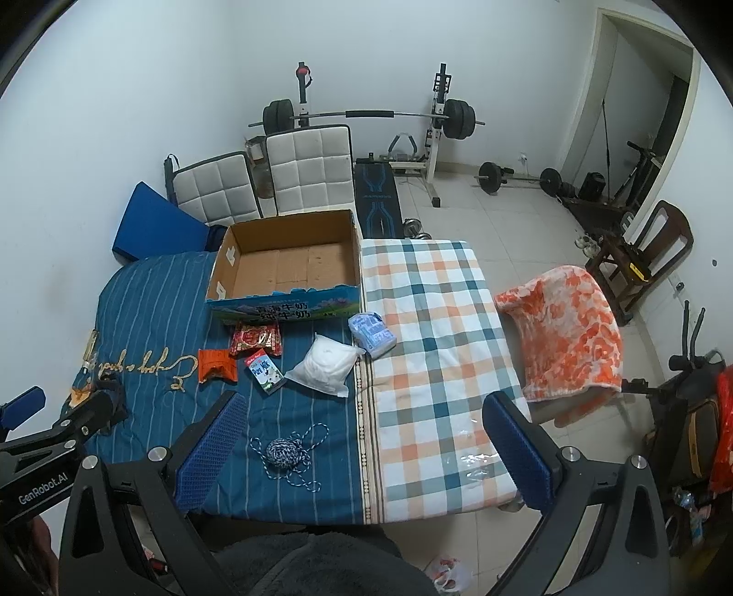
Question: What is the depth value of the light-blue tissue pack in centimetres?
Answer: 56.2 centimetres.

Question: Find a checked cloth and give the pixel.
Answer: (x=434, y=344)

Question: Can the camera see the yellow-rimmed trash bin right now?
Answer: No.

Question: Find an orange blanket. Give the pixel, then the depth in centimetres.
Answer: (x=572, y=335), 57.1 centimetres

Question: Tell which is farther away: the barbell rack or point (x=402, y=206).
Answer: Point (x=402, y=206).

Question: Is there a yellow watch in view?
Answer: No.

